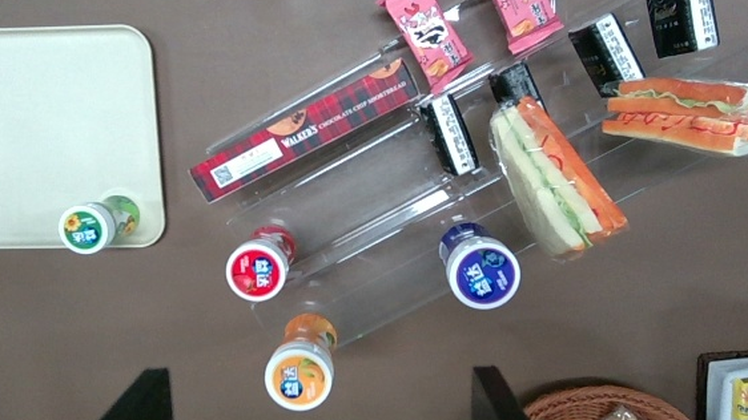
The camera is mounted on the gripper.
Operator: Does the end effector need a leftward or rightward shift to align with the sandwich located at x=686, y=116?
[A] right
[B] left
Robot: A
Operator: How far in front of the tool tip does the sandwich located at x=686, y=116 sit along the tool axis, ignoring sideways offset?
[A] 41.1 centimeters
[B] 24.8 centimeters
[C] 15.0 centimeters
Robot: B
